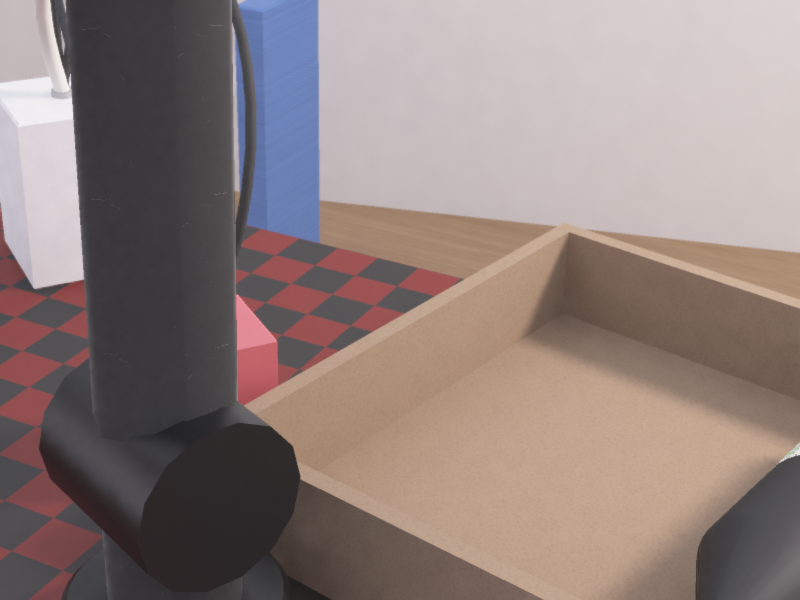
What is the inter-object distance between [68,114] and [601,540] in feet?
1.790

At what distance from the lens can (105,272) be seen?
0.717 metres

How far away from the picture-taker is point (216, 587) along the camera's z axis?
78.4cm

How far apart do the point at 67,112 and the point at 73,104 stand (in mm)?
508

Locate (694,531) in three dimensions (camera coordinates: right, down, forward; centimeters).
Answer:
(18.6, 14.6, 95.3)

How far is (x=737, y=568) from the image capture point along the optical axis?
79.9 cm

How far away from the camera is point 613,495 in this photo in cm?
98.6

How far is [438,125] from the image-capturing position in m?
3.392

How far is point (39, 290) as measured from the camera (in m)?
1.235

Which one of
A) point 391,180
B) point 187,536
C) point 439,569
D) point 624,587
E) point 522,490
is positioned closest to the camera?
point 187,536

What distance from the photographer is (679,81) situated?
322.5cm

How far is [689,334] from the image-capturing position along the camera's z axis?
113.9 cm

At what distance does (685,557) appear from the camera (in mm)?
929

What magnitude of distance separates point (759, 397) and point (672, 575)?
0.760 ft

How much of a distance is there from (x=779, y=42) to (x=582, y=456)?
2.308 m

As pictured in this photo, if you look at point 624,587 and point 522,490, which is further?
point 522,490

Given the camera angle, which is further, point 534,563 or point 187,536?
point 534,563

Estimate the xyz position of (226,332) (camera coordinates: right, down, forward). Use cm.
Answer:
(-8.6, 1.6, 75.0)

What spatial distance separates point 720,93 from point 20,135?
90.12 inches

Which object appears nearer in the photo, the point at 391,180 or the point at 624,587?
the point at 624,587

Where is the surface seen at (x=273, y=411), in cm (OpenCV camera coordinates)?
(-7.9, 7.0, 94.5)

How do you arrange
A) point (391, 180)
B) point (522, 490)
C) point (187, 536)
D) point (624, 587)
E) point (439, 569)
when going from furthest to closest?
1. point (391, 180)
2. point (522, 490)
3. point (624, 587)
4. point (439, 569)
5. point (187, 536)

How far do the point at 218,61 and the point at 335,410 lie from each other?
365mm
